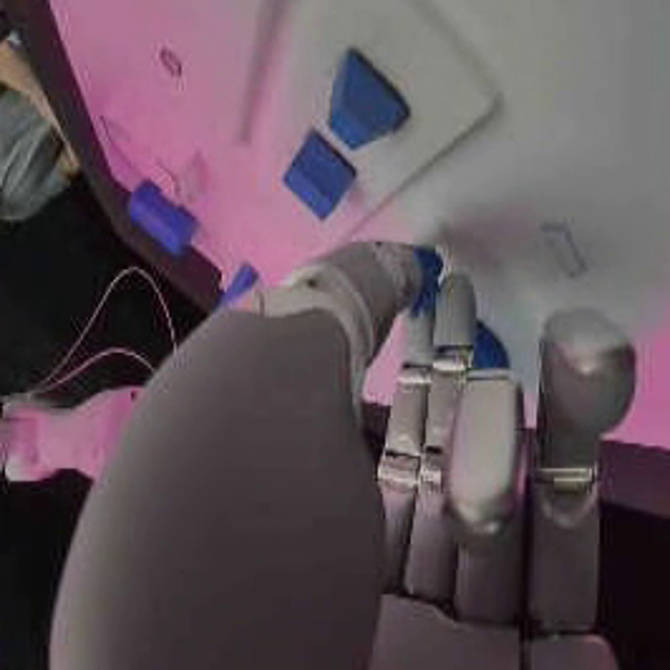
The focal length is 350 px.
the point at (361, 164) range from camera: 12 cm.
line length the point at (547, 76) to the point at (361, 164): 7 cm.
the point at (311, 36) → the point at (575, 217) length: 10 cm.
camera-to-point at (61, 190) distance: 103 cm.
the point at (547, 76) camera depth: 7 cm.
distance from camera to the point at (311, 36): 10 cm.
